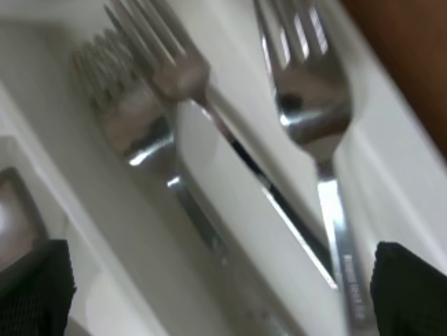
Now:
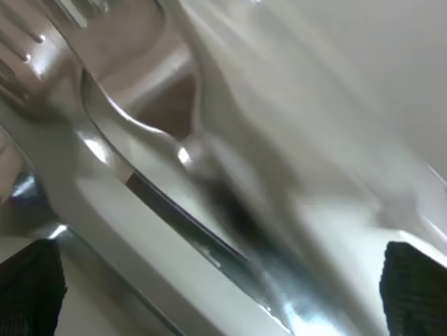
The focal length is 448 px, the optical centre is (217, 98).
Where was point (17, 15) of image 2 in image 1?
[154, 54]
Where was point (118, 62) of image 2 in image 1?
[210, 94]
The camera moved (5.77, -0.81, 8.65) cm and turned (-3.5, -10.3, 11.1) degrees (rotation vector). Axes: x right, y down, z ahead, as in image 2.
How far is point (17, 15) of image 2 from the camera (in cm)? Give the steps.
Same point in image 1: (154, 54)
Lens distortion: small
Without the rotation = (154, 54) rotated by (3.5, 10.3, -11.1) degrees = (224, 32)
Shift in x = 224 − 17 = 207 px
Pixels from centre = 224 − 217 = 7 px
Depth = (focal length × move right − pixels from centre × move ahead) / shift = (448 × 5.77 − 7 × 8.65) / 207 = (2584.96 − 60.55) / 207 = 2524.41 / 207 = 12.2 cm
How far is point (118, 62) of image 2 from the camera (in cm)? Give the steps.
Same point in image 1: (210, 94)
Lens distortion: small
Without the rotation = (210, 94) rotated by (3.5, 10.3, -11.1) degrees = (287, 60)
Shift in x = 287 − 118 = 169 px
Pixels from centre = 287 − 217 = 70 px
Depth = (focal length × move right − pixels from centre × move ahead) / shift = (448 × 5.77 − 70 × 8.65) / 169 = (2584.96 − 605.5) / 169 = 1979.46 / 169 = 11.7 cm
